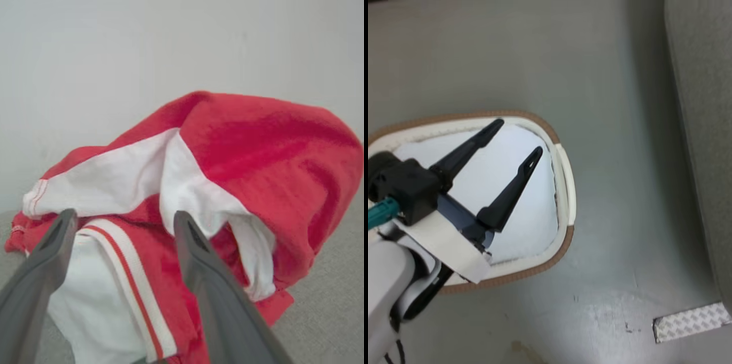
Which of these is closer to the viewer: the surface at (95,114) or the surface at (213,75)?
surface at (95,114)

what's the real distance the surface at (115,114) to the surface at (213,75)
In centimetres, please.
18.9

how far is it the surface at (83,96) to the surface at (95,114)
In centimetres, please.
3.1

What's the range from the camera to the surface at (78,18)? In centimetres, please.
29.9

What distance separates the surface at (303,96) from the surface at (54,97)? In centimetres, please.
53.8

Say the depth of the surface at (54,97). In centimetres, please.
32.2

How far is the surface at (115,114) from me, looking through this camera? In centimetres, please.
38.7

